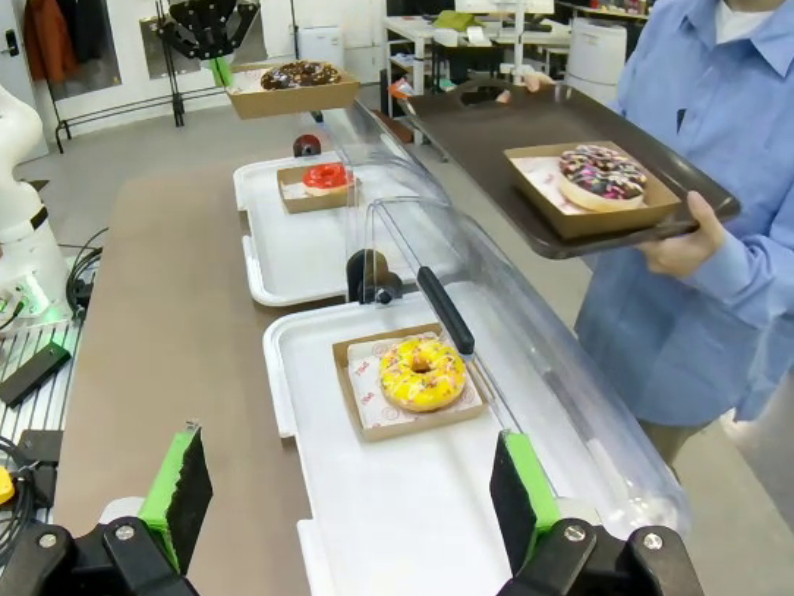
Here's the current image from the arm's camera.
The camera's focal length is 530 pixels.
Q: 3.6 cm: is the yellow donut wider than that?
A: Yes
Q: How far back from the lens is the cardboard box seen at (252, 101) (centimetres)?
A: 57.3
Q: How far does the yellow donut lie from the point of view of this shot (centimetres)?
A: 56.3
